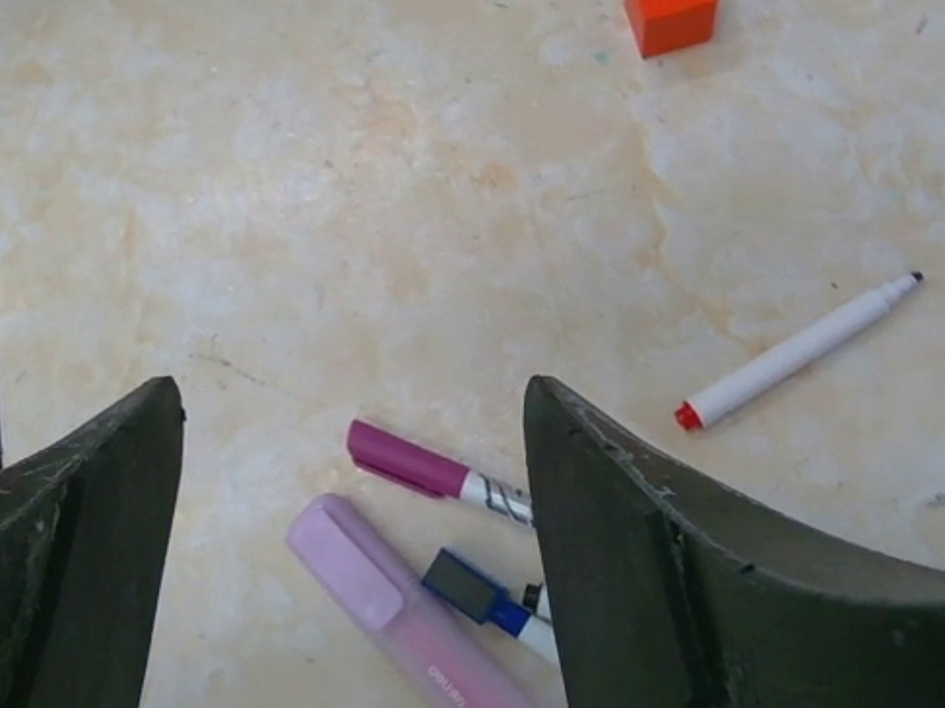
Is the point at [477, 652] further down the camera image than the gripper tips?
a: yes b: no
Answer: a
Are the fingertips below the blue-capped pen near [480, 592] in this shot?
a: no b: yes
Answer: a
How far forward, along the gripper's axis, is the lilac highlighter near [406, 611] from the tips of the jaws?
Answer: 0.8 cm
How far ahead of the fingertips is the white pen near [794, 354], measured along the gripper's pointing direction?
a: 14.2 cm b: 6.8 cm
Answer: b
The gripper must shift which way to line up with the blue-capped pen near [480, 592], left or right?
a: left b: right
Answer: b
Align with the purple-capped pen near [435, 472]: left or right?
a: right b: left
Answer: a
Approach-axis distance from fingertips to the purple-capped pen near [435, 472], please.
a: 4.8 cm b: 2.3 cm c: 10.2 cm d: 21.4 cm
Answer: a
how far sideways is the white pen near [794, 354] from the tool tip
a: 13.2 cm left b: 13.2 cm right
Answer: b
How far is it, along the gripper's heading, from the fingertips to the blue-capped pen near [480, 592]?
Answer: 1.2 cm
